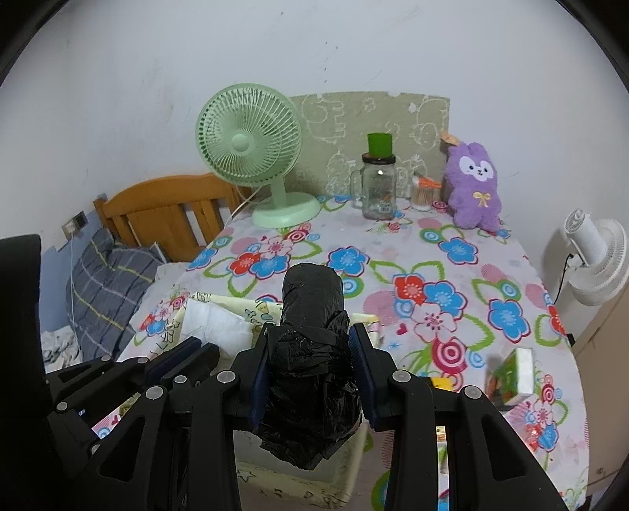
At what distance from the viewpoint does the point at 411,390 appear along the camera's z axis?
0.07 m

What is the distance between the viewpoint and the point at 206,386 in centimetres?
7.0

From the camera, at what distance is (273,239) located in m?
0.51

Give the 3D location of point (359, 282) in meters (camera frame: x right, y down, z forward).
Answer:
(0.073, 0.021, 0.373)

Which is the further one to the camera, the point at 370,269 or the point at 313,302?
the point at 370,269

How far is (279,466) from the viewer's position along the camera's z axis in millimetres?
173

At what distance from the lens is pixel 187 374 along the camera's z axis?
4.48 inches

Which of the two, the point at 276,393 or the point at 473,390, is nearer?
the point at 473,390

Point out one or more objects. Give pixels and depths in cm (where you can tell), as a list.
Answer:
- green desk fan [256, 157]: 40.4 cm
- white cloth [216, 324]: 16.5 cm
- small cup [423, 194]: 51.0 cm
- small carton [511, 377]
- green cap [380, 145]: 42.6 cm
- floral tablecloth [413, 275]: 36.9 cm

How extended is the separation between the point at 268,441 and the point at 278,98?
456 millimetres

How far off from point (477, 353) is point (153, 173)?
1065 millimetres

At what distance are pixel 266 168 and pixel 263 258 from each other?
17.3 centimetres

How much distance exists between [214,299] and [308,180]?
1.666ft

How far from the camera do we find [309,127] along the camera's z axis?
550 mm

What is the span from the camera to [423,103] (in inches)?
17.20

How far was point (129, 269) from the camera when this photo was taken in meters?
0.77

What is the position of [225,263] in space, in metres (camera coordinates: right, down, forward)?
(-0.173, -0.012, 0.462)
